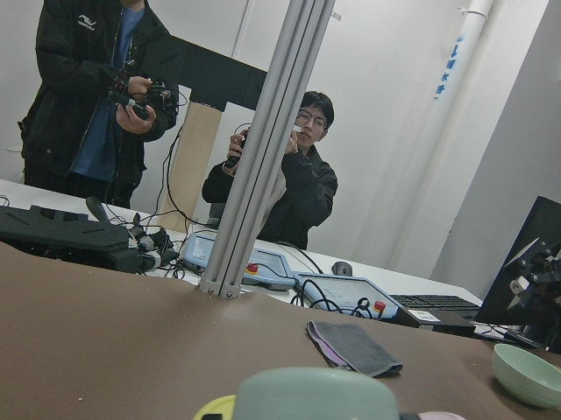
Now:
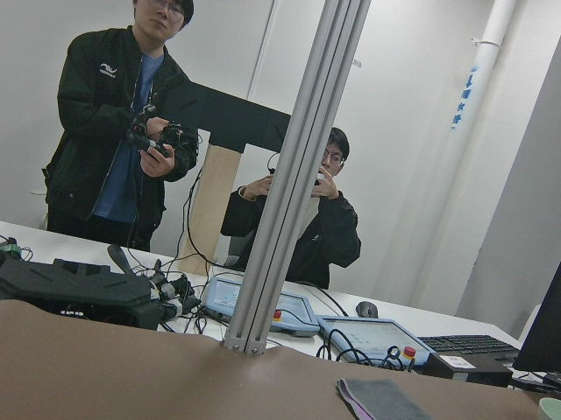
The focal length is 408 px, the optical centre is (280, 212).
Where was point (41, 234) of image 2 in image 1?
[18, 187]
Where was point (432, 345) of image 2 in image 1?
[402, 301]
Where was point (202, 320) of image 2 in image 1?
[180, 272]
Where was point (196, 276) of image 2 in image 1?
[176, 232]
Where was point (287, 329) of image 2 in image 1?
[264, 282]
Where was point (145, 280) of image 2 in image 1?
[123, 229]
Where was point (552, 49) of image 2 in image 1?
[537, 20]
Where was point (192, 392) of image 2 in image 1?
[166, 326]
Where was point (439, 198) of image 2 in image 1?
[419, 167]
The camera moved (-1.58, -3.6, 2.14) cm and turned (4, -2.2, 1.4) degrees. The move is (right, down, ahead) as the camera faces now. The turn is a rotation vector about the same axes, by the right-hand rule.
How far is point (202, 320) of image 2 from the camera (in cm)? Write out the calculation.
Same point in image 1: (180, 272)
Lens distortion: small
With the camera's turn undone = (180, 272) rotated by (-4, 2.2, -1.4) degrees = (197, 303)
Disparity in y = 303 - 320 = -17 px
Pixels from centre = 303 - 212 = 91 px
Depth = (focal length × move down - pixels from centre × move ahead) / disparity = (408 × (-3.6) - 91 × 2.14) / (-17) = (-1468.8 - 194.74) / (-17) = -1663.54 / (-17) = 97.9 cm
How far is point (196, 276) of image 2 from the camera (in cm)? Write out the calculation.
Same point in image 1: (176, 232)
Lens distortion: small
With the camera's turn undone = (176, 232) rotated by (-4, 2.2, -1.4) degrees = (193, 263)
Disparity in y = 263 - 276 = -13 px
Pixels from centre = 263 - 212 = 51 px
Depth = (focal length × move down - pixels from centre × move ahead) / disparity = (408 × (-3.6) - 51 × 2.14) / (-13) = (-1468.8 - 109.14) / (-13) = -1577.94 / (-13) = 121.4 cm
